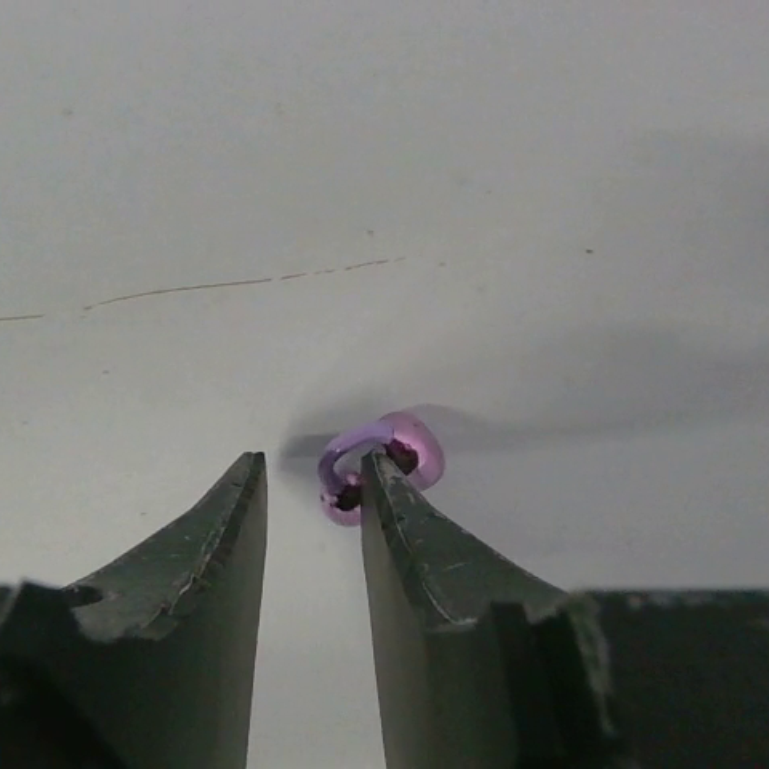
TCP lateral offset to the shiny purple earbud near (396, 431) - 2 centimetres to the right
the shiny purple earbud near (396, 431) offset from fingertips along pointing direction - 1 centimetre
